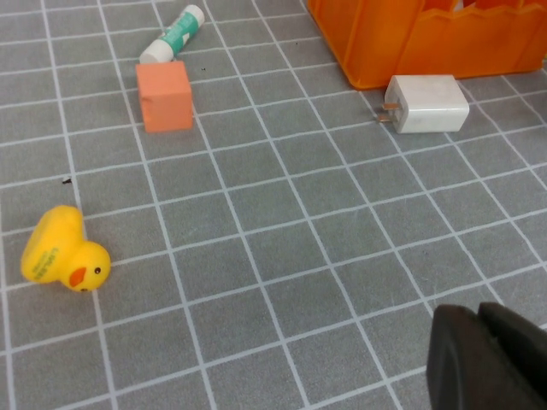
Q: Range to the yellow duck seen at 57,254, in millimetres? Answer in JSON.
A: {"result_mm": 285}
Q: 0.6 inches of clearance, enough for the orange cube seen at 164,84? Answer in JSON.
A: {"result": false}
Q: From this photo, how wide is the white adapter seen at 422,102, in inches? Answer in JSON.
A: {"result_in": 2.6}
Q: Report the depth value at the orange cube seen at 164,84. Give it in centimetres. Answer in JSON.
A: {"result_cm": 37.7}
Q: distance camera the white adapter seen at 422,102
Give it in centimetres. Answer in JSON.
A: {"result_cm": 41.6}
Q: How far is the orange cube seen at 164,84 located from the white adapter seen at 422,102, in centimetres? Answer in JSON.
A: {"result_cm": 20.2}
